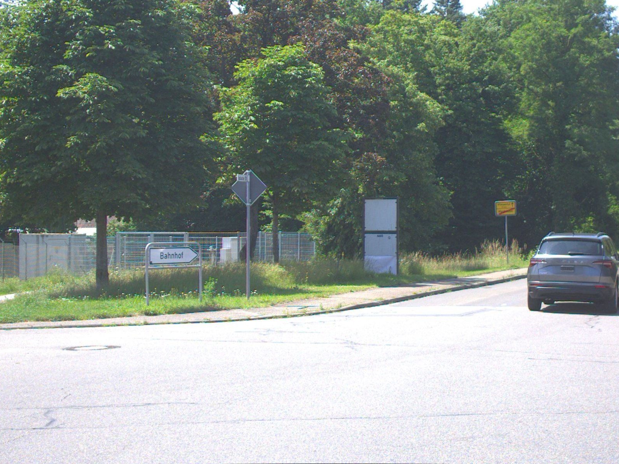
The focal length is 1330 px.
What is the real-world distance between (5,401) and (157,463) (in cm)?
360

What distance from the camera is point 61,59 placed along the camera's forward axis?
109 feet

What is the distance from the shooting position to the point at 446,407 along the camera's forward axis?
11.1 m

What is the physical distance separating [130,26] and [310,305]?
958cm

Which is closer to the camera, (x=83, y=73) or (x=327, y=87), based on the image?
(x=83, y=73)

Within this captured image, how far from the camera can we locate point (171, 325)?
73.2 ft

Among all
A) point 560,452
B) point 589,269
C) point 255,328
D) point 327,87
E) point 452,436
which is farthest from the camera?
point 327,87

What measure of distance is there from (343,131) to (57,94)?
363 inches

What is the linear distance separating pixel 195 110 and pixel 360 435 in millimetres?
24819

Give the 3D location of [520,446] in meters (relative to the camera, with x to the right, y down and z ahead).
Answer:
(1.46, 1.48, 9.18)

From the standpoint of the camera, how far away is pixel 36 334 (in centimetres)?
2025

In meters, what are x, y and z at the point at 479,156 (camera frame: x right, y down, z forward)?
(10.20, -4.53, 79.40)

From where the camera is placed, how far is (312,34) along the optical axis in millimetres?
44479

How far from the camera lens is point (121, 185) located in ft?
107

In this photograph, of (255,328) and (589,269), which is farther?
(589,269)

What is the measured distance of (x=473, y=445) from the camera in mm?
9169

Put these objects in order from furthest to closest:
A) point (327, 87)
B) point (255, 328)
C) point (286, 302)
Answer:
point (327, 87)
point (286, 302)
point (255, 328)

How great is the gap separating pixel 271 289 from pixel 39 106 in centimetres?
727

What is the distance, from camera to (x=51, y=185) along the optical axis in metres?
35.2

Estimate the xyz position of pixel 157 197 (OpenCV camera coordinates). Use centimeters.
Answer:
(-388, -87, 3388)

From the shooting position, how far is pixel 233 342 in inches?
722

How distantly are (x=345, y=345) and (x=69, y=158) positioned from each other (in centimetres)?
1650

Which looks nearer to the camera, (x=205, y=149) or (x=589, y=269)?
(x=589, y=269)
